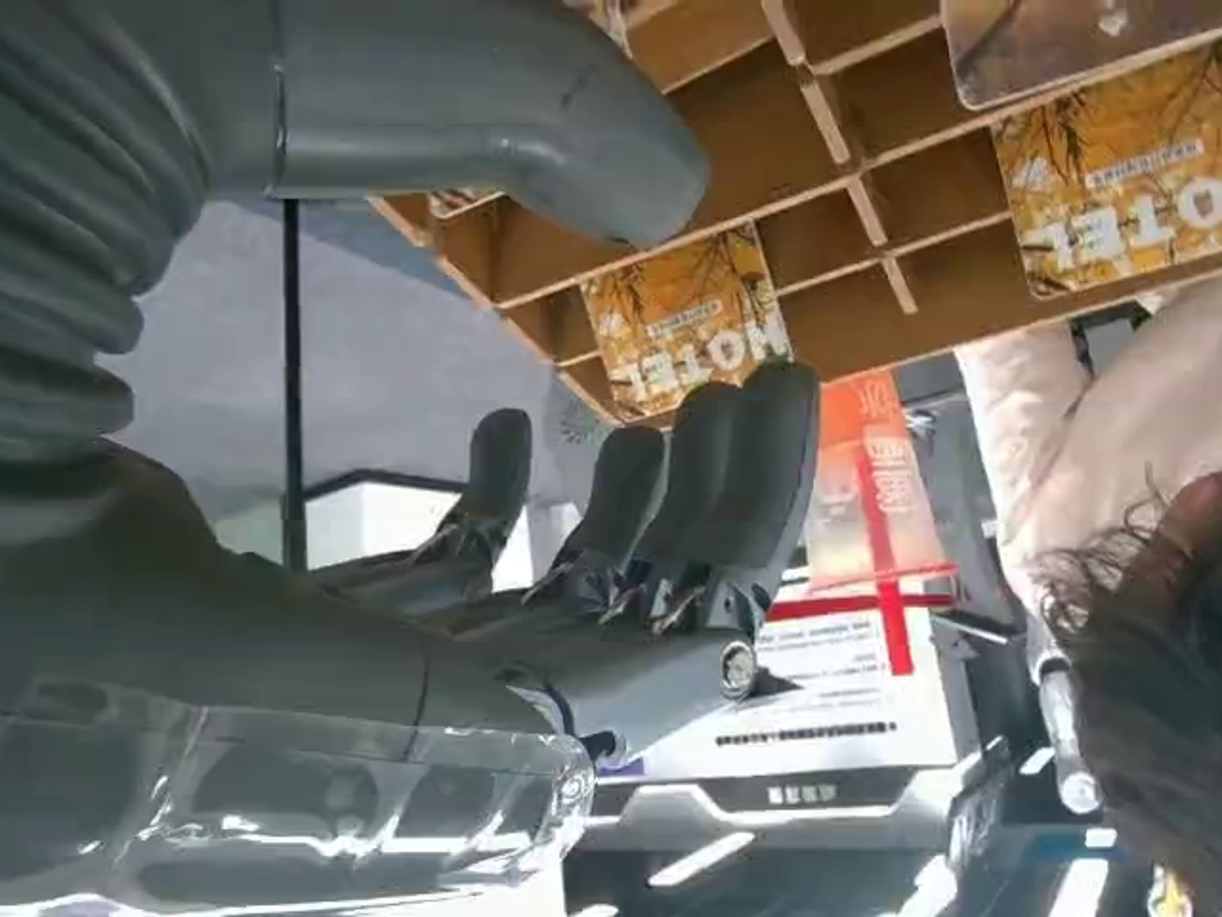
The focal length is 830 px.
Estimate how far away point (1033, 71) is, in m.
0.15
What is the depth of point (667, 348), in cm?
23.1
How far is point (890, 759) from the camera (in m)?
4.83
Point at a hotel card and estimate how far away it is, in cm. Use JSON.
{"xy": [686, 318], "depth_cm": 22.7}
